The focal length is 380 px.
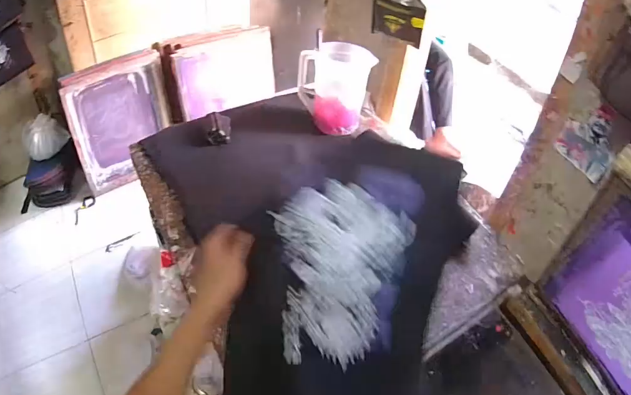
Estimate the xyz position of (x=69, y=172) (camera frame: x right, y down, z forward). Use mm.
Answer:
(-1112, -151, 1492)

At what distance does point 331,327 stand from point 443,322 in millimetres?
239

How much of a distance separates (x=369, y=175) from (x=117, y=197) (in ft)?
4.43

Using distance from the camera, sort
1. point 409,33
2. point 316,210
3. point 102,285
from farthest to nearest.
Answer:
point 102,285
point 409,33
point 316,210

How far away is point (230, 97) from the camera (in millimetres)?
1633

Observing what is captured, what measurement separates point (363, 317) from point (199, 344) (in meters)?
0.25

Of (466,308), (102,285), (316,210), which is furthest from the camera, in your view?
(102,285)

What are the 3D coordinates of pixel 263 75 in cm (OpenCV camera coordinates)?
(-22.8, -57.2, 170.7)

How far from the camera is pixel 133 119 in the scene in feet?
5.03

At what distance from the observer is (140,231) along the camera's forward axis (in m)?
1.40

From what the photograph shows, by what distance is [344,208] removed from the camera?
0.56 metres

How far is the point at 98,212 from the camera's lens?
4.827 feet

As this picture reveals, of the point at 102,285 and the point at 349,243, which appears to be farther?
the point at 102,285

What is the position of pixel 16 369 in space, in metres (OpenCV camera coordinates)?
(-1.000, 0.535, 0.893)

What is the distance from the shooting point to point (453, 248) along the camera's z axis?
0.72 metres

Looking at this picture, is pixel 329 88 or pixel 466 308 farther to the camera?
pixel 329 88

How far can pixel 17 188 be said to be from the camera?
1481 millimetres

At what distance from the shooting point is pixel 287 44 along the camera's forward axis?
194.9 cm

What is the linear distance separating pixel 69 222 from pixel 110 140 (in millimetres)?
405

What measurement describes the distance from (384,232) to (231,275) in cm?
23.3

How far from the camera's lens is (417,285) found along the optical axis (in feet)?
1.96

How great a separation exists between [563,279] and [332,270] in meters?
0.37

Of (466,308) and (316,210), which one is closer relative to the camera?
(316,210)
